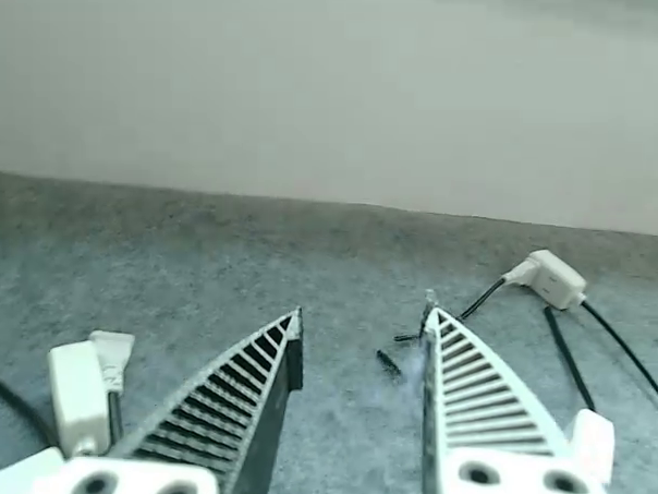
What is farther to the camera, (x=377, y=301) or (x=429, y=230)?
(x=429, y=230)

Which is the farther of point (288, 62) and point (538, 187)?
point (538, 187)

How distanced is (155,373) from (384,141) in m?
0.297

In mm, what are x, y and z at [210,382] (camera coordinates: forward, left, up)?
(100, 24, -27)

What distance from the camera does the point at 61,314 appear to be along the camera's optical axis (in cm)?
28.4

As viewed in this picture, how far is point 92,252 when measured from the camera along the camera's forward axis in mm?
338

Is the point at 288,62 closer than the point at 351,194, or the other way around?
the point at 288,62

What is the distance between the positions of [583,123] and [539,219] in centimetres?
11.1

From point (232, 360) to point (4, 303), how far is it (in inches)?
9.41

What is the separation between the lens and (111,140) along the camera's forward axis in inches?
16.30

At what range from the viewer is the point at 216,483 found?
71mm

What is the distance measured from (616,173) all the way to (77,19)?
1.734 ft

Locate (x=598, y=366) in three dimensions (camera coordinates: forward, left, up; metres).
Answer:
(0.344, -0.188, -0.084)

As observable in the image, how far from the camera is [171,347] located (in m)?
0.280

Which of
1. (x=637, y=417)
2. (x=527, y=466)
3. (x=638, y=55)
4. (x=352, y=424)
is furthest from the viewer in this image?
(x=638, y=55)

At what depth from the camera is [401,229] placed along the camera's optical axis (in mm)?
461

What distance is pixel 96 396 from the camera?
216 mm

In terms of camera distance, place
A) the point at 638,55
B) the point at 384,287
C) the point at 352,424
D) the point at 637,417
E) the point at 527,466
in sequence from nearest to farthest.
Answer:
1. the point at 527,466
2. the point at 352,424
3. the point at 637,417
4. the point at 384,287
5. the point at 638,55

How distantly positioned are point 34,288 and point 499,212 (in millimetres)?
438

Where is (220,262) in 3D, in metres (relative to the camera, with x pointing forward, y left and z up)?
(0.359, 0.079, -0.011)

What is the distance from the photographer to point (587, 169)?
524 mm

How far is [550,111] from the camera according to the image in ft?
1.556

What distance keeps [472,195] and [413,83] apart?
0.473 ft
